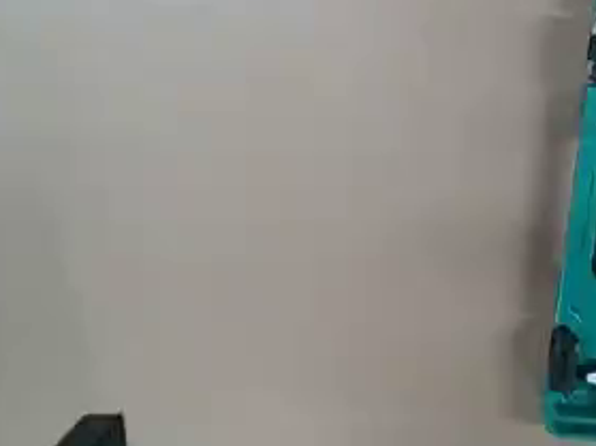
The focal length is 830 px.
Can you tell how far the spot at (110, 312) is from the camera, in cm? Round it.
Estimated at 66 centimetres.
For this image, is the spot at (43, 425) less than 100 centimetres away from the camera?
yes
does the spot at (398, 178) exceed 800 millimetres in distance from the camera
no
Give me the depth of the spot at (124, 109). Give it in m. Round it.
I'd say 0.62 metres.
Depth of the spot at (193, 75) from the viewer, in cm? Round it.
The camera is 61 centimetres from the spot at (193, 75).
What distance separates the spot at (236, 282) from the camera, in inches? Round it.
25 inches, roughly.
